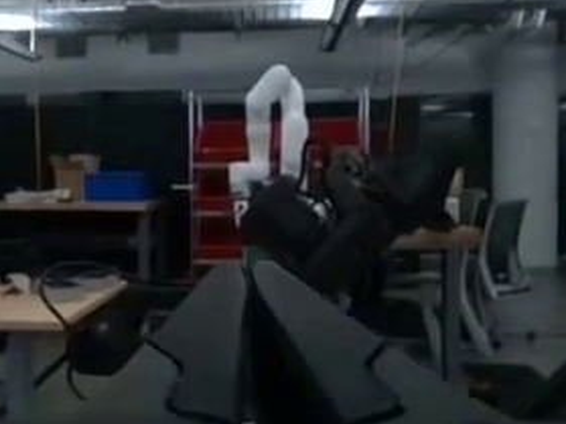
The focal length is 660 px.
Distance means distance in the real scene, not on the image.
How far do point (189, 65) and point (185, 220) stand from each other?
1.289 metres

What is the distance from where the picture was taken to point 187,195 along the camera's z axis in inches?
206.22

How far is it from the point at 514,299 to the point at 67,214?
3644 mm

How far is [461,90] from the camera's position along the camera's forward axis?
18.357ft

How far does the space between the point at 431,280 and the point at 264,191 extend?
2.601 metres

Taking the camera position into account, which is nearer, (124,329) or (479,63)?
(124,329)

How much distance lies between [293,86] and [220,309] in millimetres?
2692

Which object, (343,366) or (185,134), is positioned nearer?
(343,366)

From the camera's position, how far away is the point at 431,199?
646 mm

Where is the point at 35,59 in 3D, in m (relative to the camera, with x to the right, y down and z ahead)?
(-2.090, -1.284, 5.275)

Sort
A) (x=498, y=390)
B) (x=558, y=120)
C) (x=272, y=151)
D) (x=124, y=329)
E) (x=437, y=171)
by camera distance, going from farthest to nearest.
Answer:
1. (x=558, y=120)
2. (x=498, y=390)
3. (x=272, y=151)
4. (x=124, y=329)
5. (x=437, y=171)

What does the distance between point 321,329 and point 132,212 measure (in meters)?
5.249

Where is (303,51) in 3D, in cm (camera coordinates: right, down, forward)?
(15.2, -133.2, 546.8)

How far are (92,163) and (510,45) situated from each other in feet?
11.727

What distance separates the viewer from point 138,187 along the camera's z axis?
5151 mm

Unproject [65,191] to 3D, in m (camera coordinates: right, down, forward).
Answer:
(-1.792, -0.166, 5.229)

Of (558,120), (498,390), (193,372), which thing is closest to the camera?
(193,372)

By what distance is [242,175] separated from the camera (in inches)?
105.50

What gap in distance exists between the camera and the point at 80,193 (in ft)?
17.081

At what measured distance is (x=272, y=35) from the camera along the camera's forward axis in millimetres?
5440

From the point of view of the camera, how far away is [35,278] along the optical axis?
284.9 cm

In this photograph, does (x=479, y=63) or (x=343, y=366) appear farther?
(x=479, y=63)

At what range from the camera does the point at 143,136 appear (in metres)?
5.298
